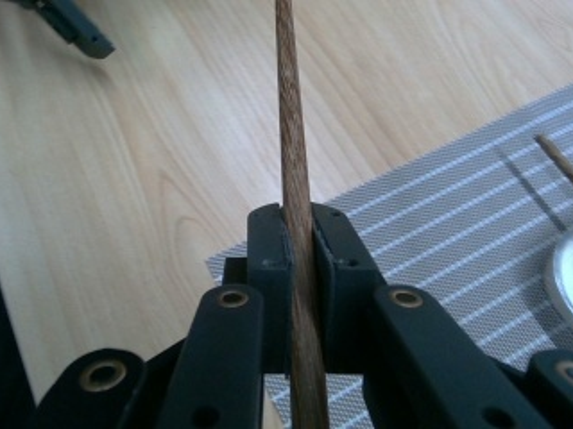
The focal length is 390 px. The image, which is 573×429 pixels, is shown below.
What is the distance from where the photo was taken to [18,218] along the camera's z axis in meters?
0.203

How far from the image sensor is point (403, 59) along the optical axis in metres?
0.262

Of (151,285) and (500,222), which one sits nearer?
(151,285)

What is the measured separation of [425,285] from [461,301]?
0.020 meters

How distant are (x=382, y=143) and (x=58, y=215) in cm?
19.1

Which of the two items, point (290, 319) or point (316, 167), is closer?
point (290, 319)

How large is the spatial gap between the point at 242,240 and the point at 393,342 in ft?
0.495

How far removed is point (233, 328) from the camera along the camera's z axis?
0.212ft

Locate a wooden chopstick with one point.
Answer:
[294, 168]

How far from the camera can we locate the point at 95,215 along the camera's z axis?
207mm

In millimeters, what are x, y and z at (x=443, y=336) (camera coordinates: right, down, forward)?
(25, 20, 64)

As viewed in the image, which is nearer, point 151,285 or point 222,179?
point 151,285

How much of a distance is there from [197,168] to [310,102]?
0.269 feet

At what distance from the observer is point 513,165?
24.0 centimetres

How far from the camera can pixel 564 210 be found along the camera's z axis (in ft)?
0.763

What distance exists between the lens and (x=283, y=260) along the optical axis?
8.2cm

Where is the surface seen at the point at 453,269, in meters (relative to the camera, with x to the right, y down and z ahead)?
(0.089, 0.029, 0.214)

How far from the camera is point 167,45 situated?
25.2 cm
